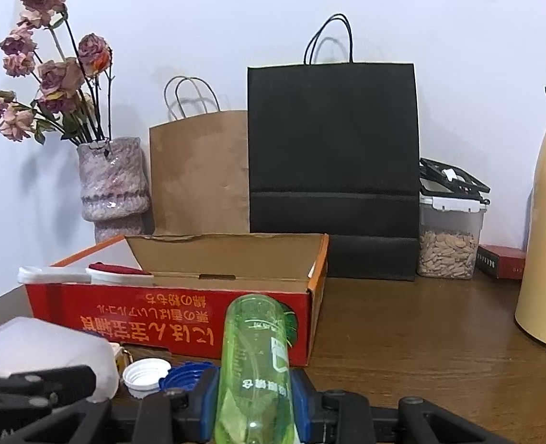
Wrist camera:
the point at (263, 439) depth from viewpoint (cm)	9.4
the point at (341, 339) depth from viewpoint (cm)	33.9
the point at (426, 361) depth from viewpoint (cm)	28.7
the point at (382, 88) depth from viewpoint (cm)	48.0
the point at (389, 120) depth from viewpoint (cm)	48.3
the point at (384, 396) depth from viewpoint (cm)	24.3
